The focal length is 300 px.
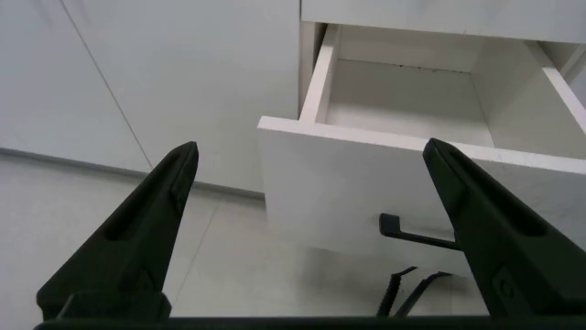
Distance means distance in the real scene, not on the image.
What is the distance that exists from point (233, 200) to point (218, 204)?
0.042 meters

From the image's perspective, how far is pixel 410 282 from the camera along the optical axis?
70.3 centimetres

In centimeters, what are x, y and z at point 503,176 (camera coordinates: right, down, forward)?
(18.3, 0.7, 25.8)

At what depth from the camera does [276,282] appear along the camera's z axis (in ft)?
2.327

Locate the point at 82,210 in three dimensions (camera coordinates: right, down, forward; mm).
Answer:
(-599, 120, 859)

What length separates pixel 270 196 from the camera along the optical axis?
13.83 inches

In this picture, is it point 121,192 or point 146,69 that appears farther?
point 121,192

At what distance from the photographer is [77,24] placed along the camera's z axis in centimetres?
50.7

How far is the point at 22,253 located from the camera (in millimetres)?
786

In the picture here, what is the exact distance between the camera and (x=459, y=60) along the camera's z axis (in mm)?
628

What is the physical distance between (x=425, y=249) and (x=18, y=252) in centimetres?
98.4

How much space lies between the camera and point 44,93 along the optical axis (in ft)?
2.146

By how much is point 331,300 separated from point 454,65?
22.78 inches

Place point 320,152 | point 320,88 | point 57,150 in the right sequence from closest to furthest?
point 320,152 < point 320,88 < point 57,150

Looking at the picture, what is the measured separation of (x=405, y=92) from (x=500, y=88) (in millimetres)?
157

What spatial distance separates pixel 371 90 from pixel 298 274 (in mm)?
450

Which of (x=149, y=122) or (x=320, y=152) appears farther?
(x=149, y=122)

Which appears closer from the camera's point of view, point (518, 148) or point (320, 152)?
point (320, 152)

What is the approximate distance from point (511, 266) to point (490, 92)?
0.582 metres

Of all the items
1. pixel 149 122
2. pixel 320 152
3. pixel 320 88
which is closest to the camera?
pixel 320 152

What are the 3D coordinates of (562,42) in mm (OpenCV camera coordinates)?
(370, -172, 410)

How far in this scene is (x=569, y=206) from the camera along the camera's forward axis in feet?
0.876

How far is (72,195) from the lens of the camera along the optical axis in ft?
2.924
